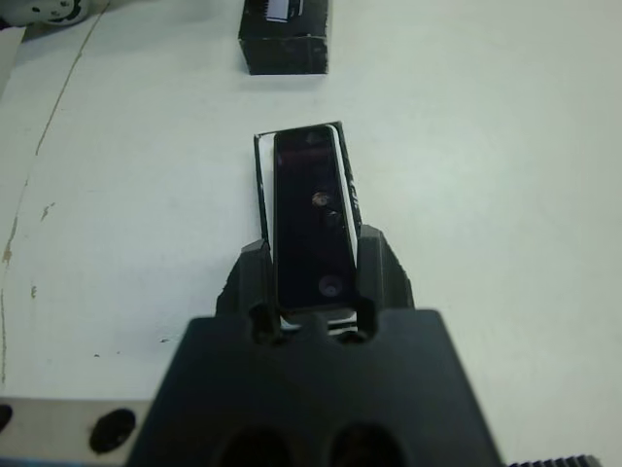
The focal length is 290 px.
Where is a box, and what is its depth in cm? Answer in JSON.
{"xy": [284, 33], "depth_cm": 17.7}
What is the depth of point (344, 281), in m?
0.135
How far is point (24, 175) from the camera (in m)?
0.186
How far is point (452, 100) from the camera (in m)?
0.188
